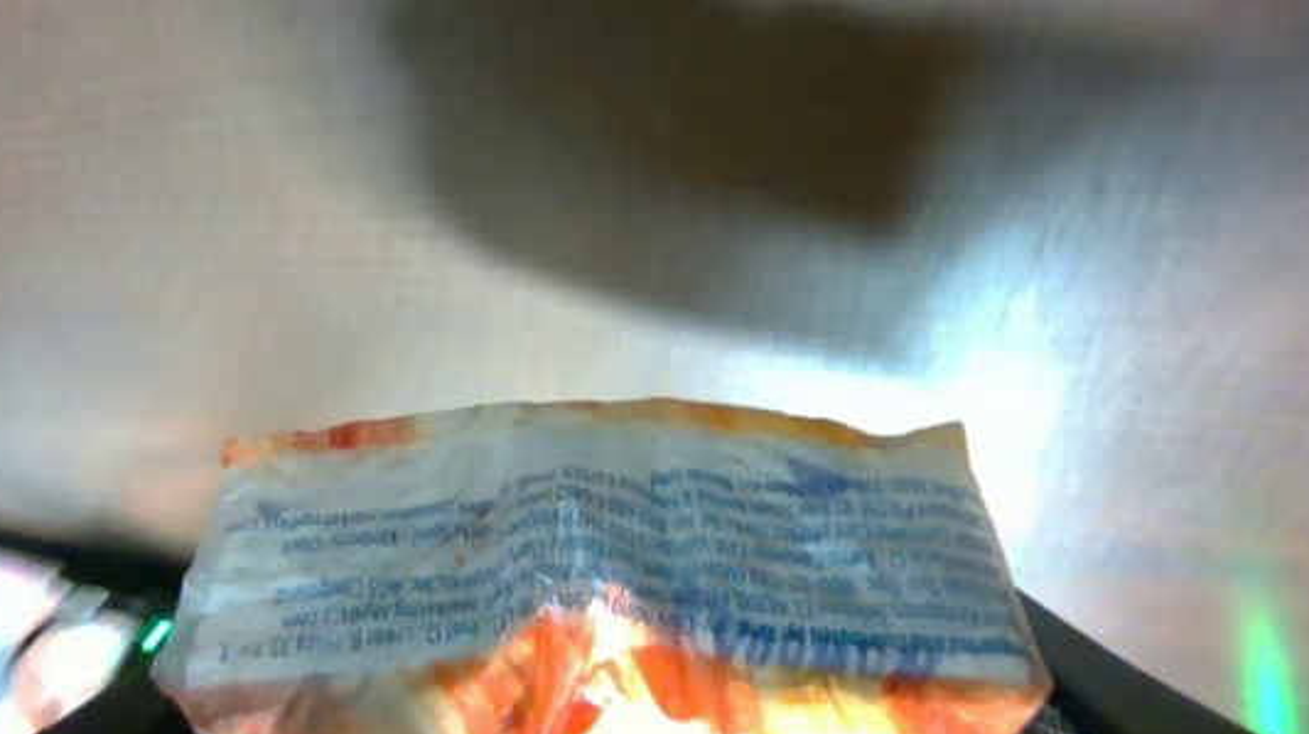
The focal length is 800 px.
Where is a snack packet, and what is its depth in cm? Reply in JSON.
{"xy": [649, 570], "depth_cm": 6.3}
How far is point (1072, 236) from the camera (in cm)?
8.0
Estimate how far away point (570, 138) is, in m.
0.086
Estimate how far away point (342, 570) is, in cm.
6.7
